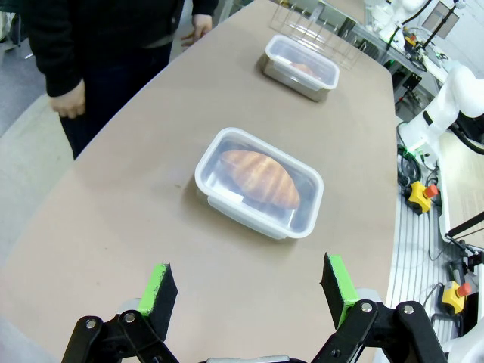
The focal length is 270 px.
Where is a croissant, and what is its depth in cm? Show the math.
Position in the image: (255, 173)
Edge pixels: (224, 165), (296, 190)
Apparent size = sqrt((296 - 224)^2 + (190 - 165)^2) = 76 px
Real size ≈ 12.2 cm
Depth = focal length * real size / apparent size = 270 * 12.2 / 76 = 43.3 cm
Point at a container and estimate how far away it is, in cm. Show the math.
Position in the image: (217, 178)
Edge pixels: (203, 155), (316, 217)
Apparent size = sqrt((316 - 203)^2 + (217 - 155)^2) = 129 px
Real size ≈ 19.3 cm
Depth = focal length * real size / apparent size = 270 * 19.3 / 129 = 40.4 cm
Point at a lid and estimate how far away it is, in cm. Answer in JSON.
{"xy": [293, 56], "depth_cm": 64.6}
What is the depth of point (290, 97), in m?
0.618
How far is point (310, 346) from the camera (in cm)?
35.9
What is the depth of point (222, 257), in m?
0.390
